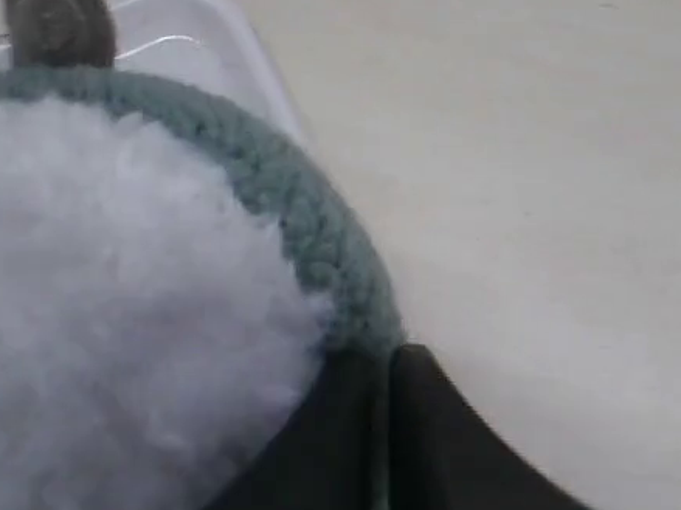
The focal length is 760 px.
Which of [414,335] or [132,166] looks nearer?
[132,166]

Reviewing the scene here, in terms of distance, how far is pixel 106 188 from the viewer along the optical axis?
0.122 m

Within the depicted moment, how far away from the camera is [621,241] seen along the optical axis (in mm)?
273

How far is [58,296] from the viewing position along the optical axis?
12.0 cm

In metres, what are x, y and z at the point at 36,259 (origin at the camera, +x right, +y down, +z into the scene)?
(-0.047, 0.001, 0.120)

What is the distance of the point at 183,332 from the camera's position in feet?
0.390

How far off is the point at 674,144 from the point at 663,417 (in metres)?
0.098

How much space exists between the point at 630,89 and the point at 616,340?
0.094m

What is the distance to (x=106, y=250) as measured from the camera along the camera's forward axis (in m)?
0.120

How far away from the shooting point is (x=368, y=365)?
0.363ft

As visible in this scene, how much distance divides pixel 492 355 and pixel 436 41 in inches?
4.75

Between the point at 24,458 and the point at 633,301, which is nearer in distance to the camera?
the point at 24,458

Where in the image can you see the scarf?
(281, 188)

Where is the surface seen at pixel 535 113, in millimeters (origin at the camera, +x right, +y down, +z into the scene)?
(73, -53, 284)

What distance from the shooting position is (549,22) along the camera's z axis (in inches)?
11.43

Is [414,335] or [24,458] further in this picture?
[414,335]

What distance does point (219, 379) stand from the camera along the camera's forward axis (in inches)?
4.64

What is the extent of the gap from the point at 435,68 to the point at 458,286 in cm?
8.4
